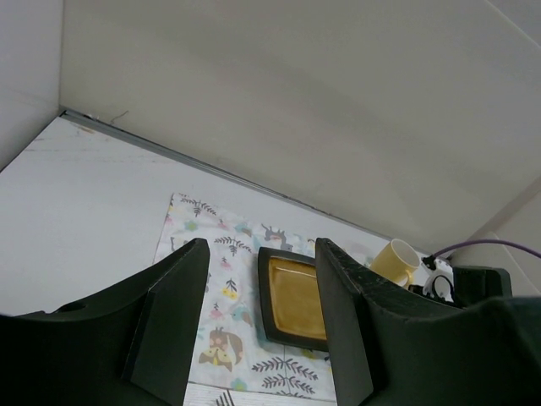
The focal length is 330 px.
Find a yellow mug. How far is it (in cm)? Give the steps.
Position in the image: (397, 261)
Opposite edges: (380, 251), (414, 270)
Apparent span = √((414 - 380)² + (270 - 251)²) = 39 px
True span ≈ 8.0 cm
Depth = focal length × true span / apparent span = 330 × 8.0 / 39 = 67.7 cm
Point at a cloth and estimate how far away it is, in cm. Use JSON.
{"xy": [235, 357], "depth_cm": 47.6}
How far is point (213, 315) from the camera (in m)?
0.508
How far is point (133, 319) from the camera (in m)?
0.072
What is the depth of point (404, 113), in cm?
73.7
